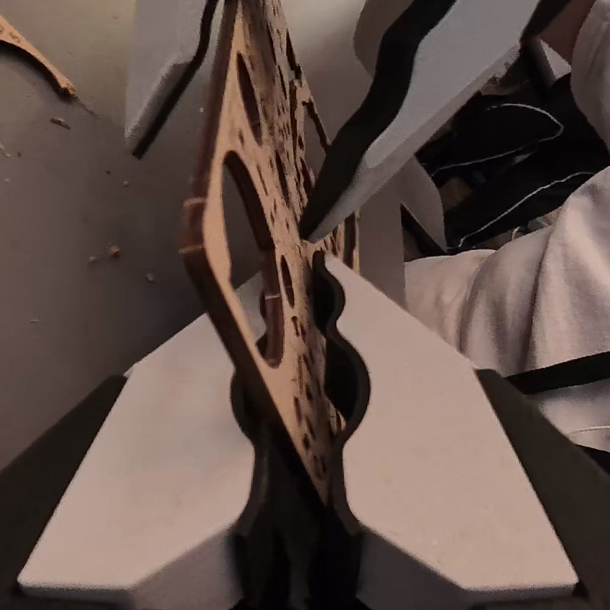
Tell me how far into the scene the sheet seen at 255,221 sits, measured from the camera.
Approx. 98mm

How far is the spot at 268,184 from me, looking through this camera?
Approx. 105mm

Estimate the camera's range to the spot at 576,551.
Approx. 67mm

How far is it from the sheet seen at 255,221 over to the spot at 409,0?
Approx. 83mm

